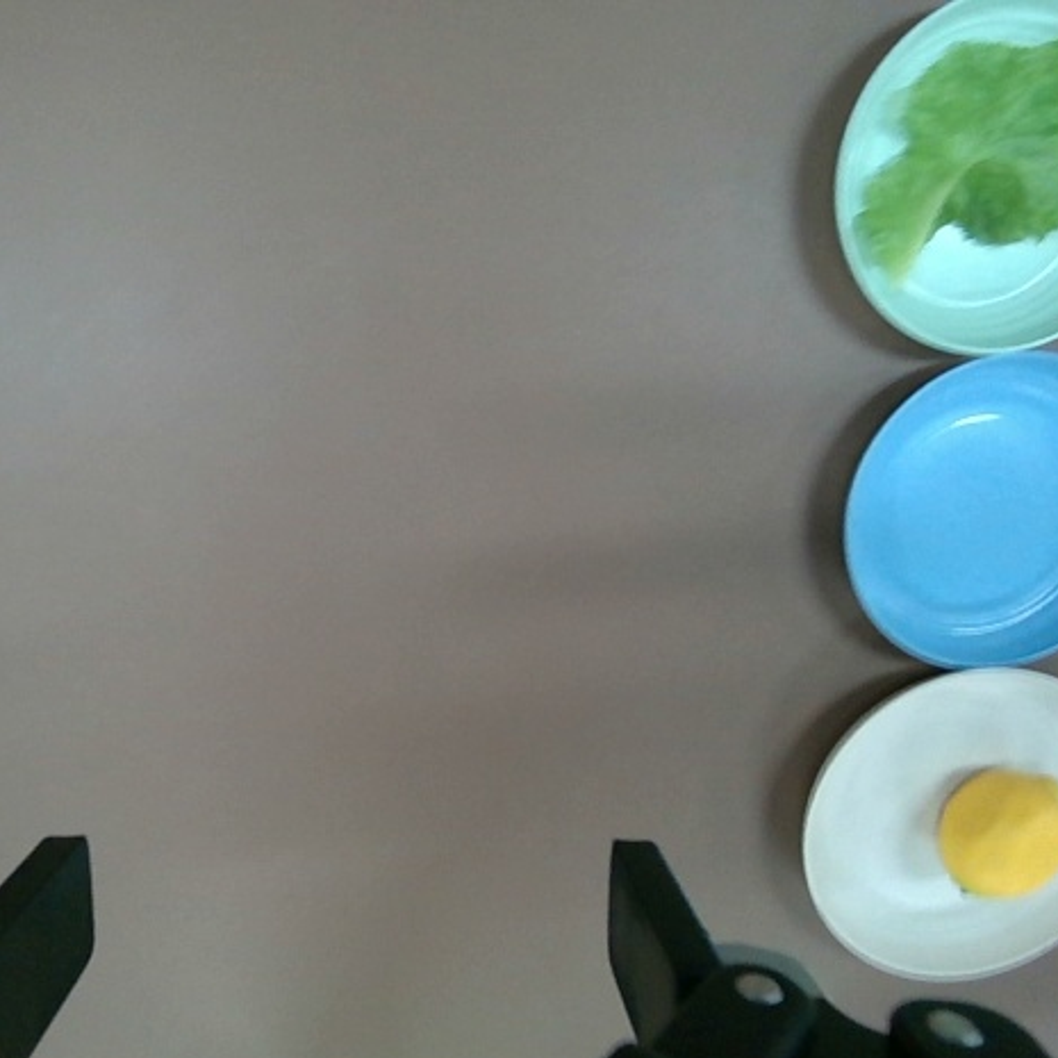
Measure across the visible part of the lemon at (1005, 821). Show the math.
Physical size ≈ 8.1 cm
Endpoints: (1005, 770), (1005, 897)
Size in pixels = 897 - 770 = 127 px
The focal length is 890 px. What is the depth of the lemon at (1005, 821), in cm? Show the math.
Depth = focal length · physical size / size in pixels = 890 · 8.1 / 127 = 56.8 cm
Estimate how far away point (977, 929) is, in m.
0.621
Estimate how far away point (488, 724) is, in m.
0.580
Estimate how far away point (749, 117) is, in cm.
50.5
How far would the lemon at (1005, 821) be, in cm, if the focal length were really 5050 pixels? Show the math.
Depth = focal length · physical size / size in pixels = 5050 · 8.1 / 127 = 322.1 cm
